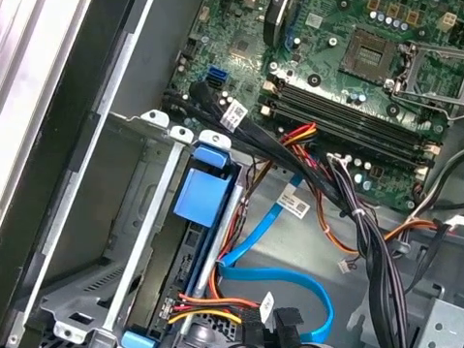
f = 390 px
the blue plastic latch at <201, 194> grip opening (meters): 0.022
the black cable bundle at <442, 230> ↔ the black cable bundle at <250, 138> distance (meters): 0.148
